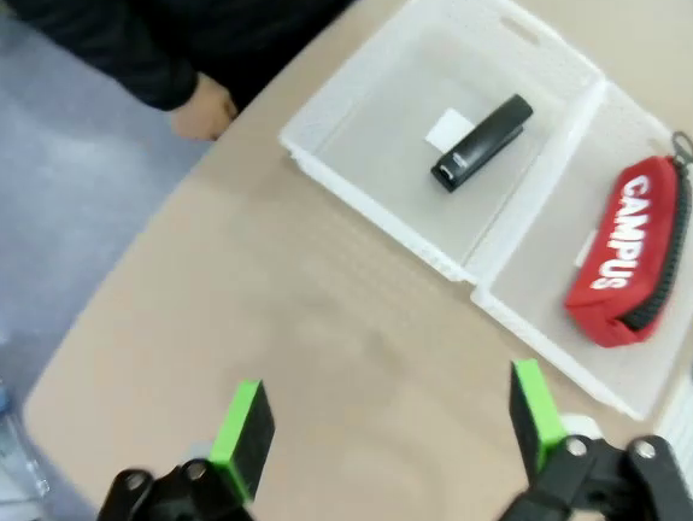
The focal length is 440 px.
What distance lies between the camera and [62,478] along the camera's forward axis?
116.4 cm

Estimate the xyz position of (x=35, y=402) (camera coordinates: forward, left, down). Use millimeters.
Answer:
(385, 349, 159)

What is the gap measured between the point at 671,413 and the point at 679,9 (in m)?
0.697

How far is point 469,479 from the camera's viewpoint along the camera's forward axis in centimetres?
38.8

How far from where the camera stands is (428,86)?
457 mm

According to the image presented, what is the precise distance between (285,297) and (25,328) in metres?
1.405

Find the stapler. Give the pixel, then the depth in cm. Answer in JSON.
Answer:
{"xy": [480, 142], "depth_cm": 40.0}

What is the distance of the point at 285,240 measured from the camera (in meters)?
0.425

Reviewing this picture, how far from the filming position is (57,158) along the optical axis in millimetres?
1387

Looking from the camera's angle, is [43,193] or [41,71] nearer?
[43,193]

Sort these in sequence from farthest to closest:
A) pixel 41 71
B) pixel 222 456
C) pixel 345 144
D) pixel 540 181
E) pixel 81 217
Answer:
pixel 41 71 > pixel 81 217 > pixel 345 144 > pixel 540 181 > pixel 222 456

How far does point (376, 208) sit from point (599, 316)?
0.230 meters

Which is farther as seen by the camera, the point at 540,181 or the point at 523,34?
the point at 523,34

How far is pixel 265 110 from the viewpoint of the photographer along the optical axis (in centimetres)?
44.7

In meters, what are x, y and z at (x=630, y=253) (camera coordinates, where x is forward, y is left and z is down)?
(0.377, -0.287, -0.006)

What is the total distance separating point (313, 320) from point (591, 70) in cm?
39.8

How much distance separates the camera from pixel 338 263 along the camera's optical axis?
42.3 cm

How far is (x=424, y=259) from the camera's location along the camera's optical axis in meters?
0.417
